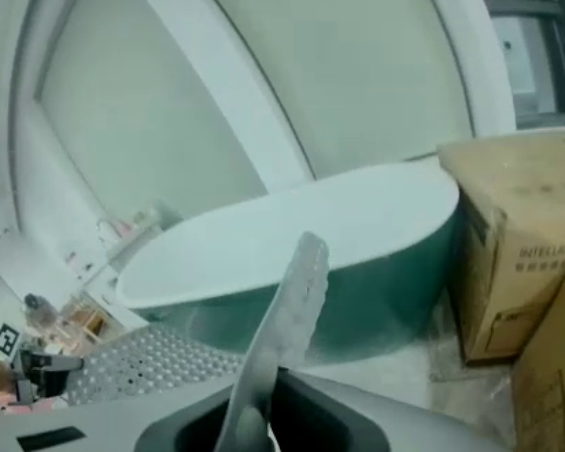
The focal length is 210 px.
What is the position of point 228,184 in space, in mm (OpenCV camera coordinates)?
(-312, -249, 1191)

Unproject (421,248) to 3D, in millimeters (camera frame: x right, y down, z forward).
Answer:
(276, 36, 369)

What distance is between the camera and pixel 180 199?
1323 mm

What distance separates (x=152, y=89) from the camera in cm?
97.2

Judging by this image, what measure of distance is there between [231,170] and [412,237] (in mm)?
997

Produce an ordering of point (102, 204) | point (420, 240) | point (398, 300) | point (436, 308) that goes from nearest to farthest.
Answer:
point (420, 240), point (398, 300), point (436, 308), point (102, 204)

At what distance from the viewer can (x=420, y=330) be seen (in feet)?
2.012

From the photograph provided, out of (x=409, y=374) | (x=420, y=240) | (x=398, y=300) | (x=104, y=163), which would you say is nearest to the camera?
(x=420, y=240)

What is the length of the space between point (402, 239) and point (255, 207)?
72.7cm

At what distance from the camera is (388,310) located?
1.504ft

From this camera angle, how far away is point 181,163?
1184 millimetres

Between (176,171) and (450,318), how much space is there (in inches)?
63.89

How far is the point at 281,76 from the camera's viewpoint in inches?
33.24

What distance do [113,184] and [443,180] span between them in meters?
2.013

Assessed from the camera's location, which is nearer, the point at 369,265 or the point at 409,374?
the point at 369,265

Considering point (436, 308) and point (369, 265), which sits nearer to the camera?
point (369, 265)

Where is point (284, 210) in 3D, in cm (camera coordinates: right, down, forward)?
(1.0, -7.2, 94.6)

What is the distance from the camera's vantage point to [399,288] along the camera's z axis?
0.417 meters

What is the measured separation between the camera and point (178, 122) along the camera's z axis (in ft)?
3.450

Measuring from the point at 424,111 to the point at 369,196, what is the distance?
0.483 metres

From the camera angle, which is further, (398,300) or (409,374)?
(409,374)

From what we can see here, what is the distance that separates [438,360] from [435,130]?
36.95 inches

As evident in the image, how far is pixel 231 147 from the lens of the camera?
1.074 metres
